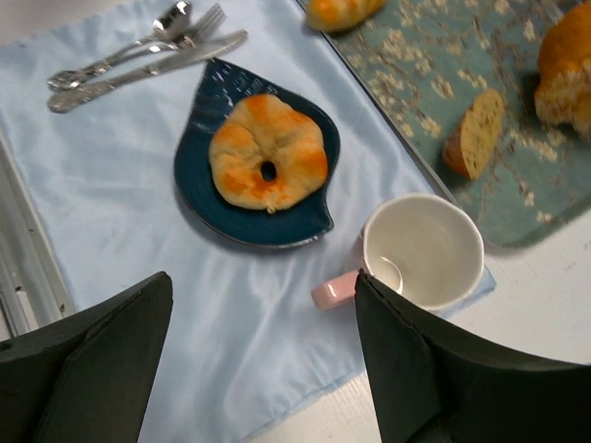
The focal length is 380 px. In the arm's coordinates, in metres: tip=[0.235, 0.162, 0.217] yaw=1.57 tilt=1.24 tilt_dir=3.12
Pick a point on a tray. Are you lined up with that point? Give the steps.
Tray: pixel (423, 55)
Where the gripper would land if lowered straight down: (256, 336)
Gap right in the picture ≈ 0.182 m
Gap up in the picture ≈ 0.316 m
Picture right, in the arm's axes = (cos(yaw), sin(yaw)) = (cos(1.57), sin(1.57)) = (0.001, 1.000)
Picture up, in the arm's axes = (-sin(yaw), cos(yaw)) = (-1.000, 0.001)
Move = gap right × picture right + gap up × picture up = 0.182 × (0.001, 1.000) + 0.316 × (-1.000, 0.001) = (-0.316, 0.182) m
Target = tip + move = (0.235, 0.162) + (-0.316, 0.182) = (-0.081, 0.344) m
Length of the move = √((-0.316)² + 0.182²) = 0.365 m
Lined up (within 0.02 m)? 0.365 ≥ 0.02, so no
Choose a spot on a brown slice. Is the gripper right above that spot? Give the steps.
Brown slice: pixel (468, 148)
Where the gripper would land if lowered straight down: (256, 336)
Gap right in the picture ≈ 0.194 m
Gap up in the picture ≈ 0.170 m
Picture right, in the arm's axes = (cos(yaw), sin(yaw)) = (cos(1.57), sin(1.57)) = (0.001, 1.000)
Picture up, in the arm's axes = (-sin(yaw), cos(yaw)) = (-1.000, 0.001)
Move = gap right × picture right + gap up × picture up = 0.194 × (0.001, 1.000) + 0.170 × (-1.000, 0.001) = (-0.170, 0.194) m
Target = tip + move = (0.235, 0.162) + (-0.170, 0.194) = (0.065, 0.356) m
Length of the move = √((-0.170)² + 0.194²) = 0.258 m
Lined up (within 0.02 m)? 0.258 ≥ 0.02, so no
